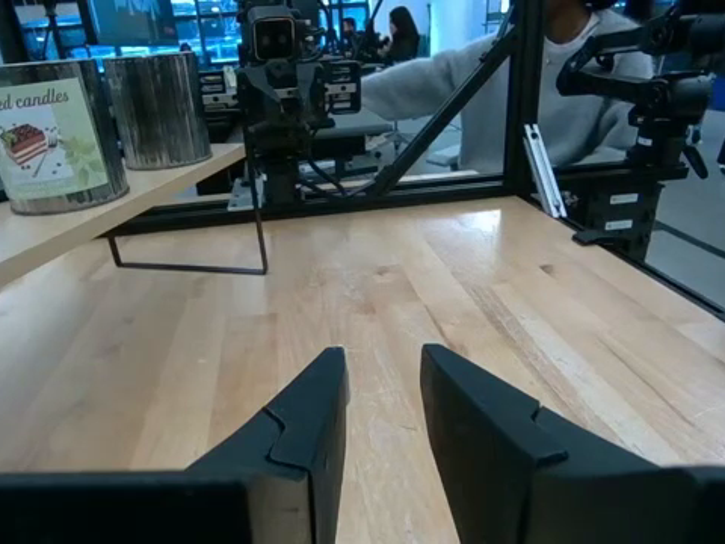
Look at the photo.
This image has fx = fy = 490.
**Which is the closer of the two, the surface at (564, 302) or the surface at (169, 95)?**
surface at (169, 95)

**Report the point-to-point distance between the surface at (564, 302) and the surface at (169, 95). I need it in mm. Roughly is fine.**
397

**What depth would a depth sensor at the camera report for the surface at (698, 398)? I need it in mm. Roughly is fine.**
332

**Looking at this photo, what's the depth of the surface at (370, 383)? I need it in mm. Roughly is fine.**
357

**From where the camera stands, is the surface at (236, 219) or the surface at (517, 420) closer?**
surface at (517, 420)

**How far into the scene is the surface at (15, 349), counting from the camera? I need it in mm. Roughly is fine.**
429

